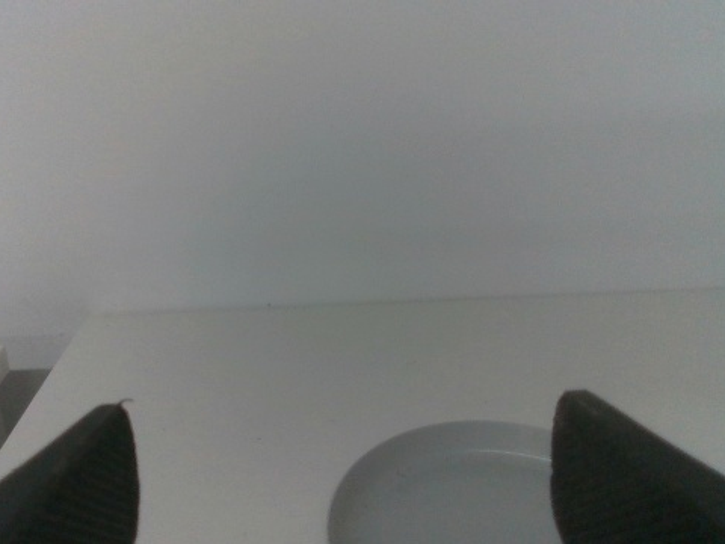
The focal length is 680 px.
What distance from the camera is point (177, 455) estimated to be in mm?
441

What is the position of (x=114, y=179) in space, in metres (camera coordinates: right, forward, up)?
(-0.218, 0.591, 0.082)

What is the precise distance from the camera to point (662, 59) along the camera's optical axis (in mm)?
594

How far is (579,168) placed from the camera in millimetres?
626

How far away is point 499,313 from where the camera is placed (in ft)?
2.105

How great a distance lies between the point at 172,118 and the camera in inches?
22.65

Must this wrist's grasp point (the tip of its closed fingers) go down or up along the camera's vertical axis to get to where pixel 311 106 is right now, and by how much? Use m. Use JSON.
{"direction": "up", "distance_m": 0.172}

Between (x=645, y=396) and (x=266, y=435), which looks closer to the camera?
(x=266, y=435)

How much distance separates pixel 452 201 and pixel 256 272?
0.192 m

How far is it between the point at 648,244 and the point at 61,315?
0.559 m

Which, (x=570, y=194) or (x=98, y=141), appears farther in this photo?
(x=570, y=194)

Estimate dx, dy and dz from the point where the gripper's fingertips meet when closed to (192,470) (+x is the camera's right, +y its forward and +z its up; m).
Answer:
(-0.104, 0.307, -0.094)

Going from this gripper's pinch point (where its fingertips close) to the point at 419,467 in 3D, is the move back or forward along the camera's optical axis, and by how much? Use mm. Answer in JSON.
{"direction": "forward", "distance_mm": 307}

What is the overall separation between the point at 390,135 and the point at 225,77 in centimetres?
14.8

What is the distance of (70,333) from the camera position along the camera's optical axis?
64.5 centimetres

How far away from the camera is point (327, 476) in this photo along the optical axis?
1.381 feet

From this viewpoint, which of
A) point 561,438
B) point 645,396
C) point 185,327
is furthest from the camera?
point 185,327

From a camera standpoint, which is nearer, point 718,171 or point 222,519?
point 222,519

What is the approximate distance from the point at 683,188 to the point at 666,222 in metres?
0.034

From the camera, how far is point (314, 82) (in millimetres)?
574

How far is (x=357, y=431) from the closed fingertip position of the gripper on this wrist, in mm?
354

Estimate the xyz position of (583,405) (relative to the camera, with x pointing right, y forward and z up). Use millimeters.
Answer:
(35, 111, -21)

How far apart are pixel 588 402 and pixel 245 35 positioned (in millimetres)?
508

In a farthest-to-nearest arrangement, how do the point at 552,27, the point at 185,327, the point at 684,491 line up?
the point at 185,327 > the point at 552,27 > the point at 684,491

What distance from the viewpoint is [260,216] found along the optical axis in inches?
24.19

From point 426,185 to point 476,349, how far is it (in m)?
0.154

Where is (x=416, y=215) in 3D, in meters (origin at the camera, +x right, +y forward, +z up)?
(0.049, 0.628, 0.052)
